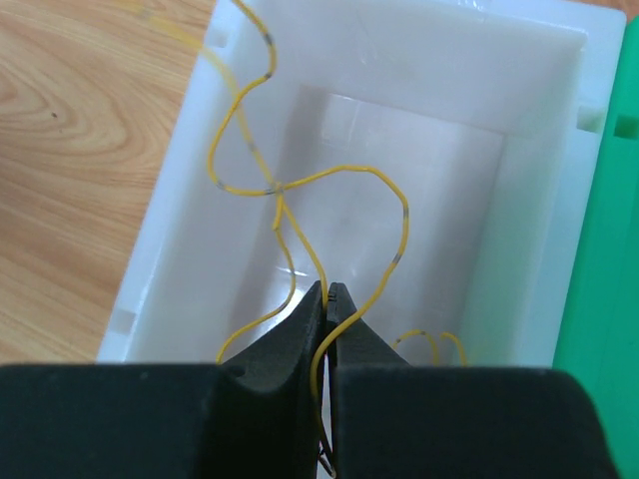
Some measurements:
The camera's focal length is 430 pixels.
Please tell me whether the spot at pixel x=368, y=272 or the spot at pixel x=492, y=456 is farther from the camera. The spot at pixel x=368, y=272.
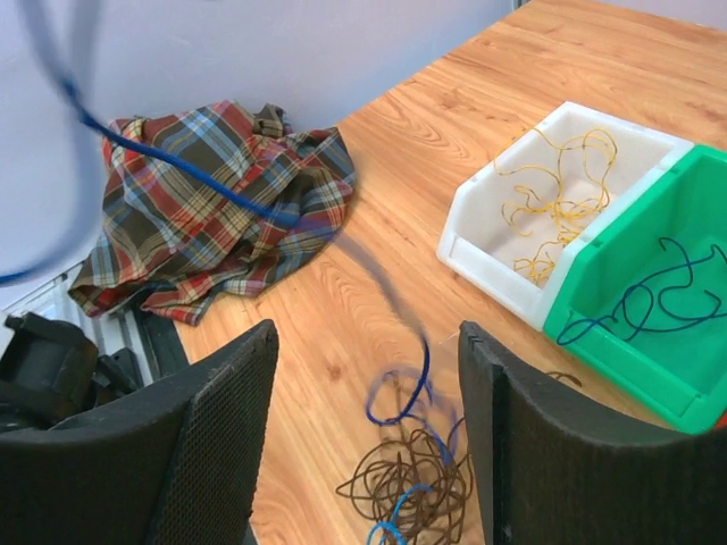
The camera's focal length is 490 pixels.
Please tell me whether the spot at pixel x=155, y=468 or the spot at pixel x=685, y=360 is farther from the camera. The spot at pixel x=685, y=360.
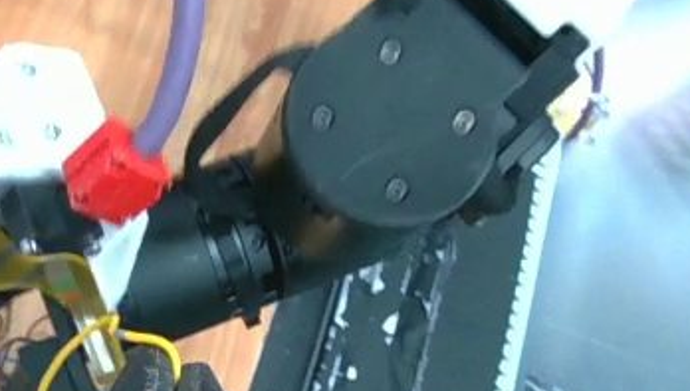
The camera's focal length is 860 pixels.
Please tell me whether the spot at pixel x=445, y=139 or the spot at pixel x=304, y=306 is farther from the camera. The spot at pixel x=304, y=306.
